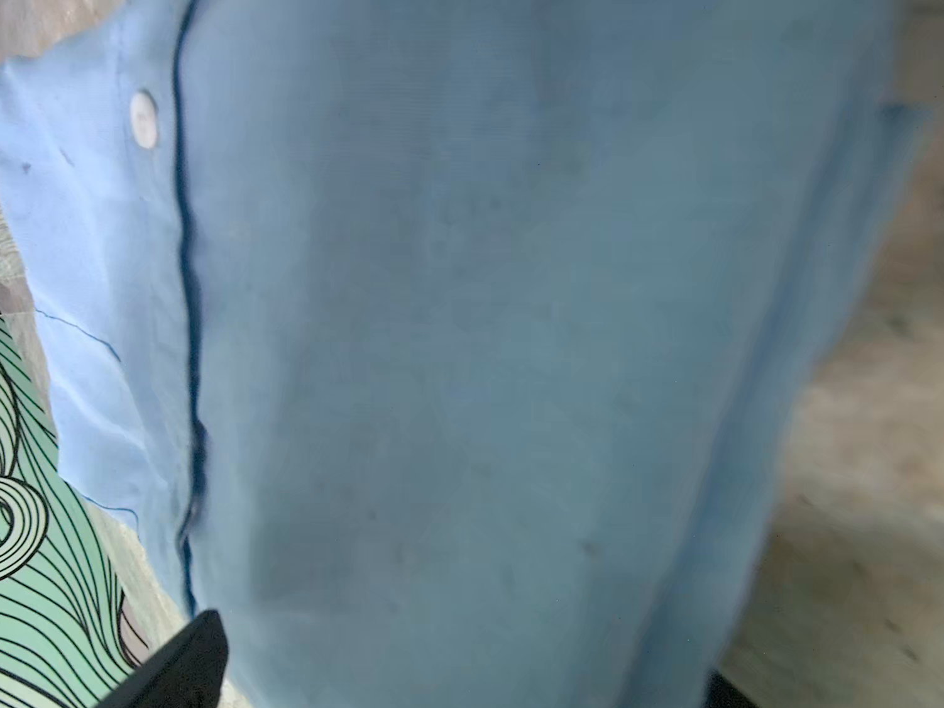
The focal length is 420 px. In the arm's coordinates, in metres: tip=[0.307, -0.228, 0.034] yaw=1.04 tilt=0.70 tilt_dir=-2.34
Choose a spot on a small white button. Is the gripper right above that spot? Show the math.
Small white button: pixel (143, 114)
Spot straight below the gripper: (418, 631)
Error right in the picture ≈ -0.075 m
Error up in the picture ≈ 0.104 m
Picture right, in the arm's axes = (cos(yaw), sin(yaw)) = (cos(1.04), sin(1.04)) = (0.506, 0.862)
Picture up, in the arm's axes = (-sin(yaw), cos(yaw)) = (-0.862, 0.506)
Move = error right * picture right + error up * picture up = -0.075 * (0.506, 0.862) + 0.104 * (-0.862, 0.506) = (-0.128, -0.012) m
New position = tip + move = (0.307, -0.228) + (-0.128, -0.012) = (0.179, -0.240) m
Length of the move = sqrt((-0.128)^2 + (-0.012)^2) = 0.129 m
Lined up (within 0.02 m)? 0.129 >= 0.02, so no
